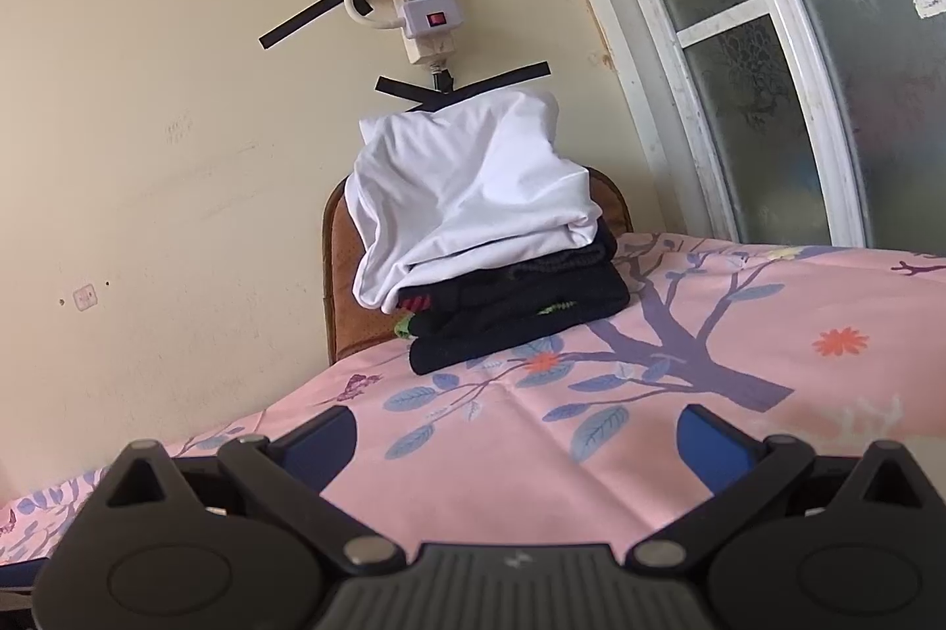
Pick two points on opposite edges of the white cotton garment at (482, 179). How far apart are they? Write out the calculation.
Actual span ≈ 18.9 cm
Opposite edges: (355, 224), (556, 154)
Span in pixels = √((556 − 355)² + (224 − 154)²) = 213 px
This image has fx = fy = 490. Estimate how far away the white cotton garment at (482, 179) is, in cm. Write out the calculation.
Depth = focal length × actual span ÷ span in pixels = 490 × 18.9 ÷ 213 = 43.5 cm
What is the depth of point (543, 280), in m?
0.40
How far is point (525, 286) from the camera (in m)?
0.40
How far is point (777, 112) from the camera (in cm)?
50.1
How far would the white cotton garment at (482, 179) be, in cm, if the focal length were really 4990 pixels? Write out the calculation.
Depth = focal length × actual span ÷ span in pixels = 4990 × 18.9 ÷ 213 = 442.8 cm
